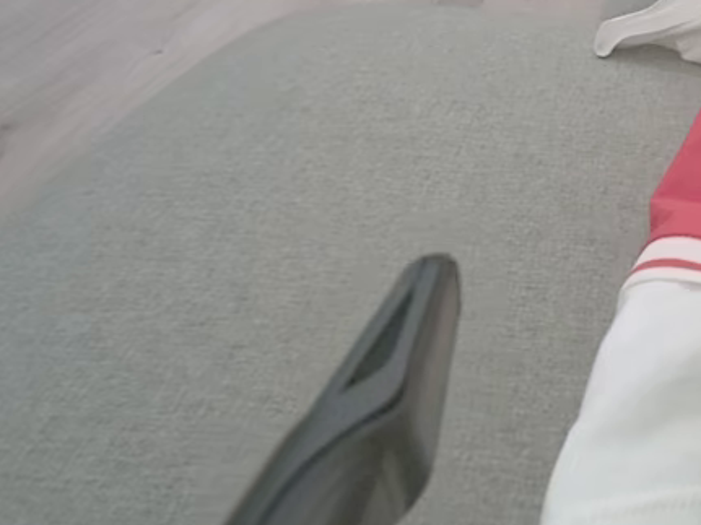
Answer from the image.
**Does the surface at (x=54, y=257) appear deeper in the image than the surface at (x=348, y=67)?**
No

**Which is closer to where the photo was taken from, the surface at (x=332, y=478) or the surface at (x=148, y=56)?**
The surface at (x=332, y=478), it seems.

**I'd like to know which is nearer the camera: the surface at (x=165, y=319) or the surface at (x=134, y=150).**
The surface at (x=165, y=319) is nearer.

**What's the distance from my viewpoint to the surface at (x=285, y=483)? No need to be exact.**
Depth: 77 millimeters.

**what is distance between the surface at (x=148, y=56) and the surface at (x=348, y=67)
No need to be exact.**
955 millimeters or so.

**Measure how far the surface at (x=332, y=478) and the surface at (x=134, y=150) are from each other. No need to be exact.**
Somewhere around 343 millimeters.

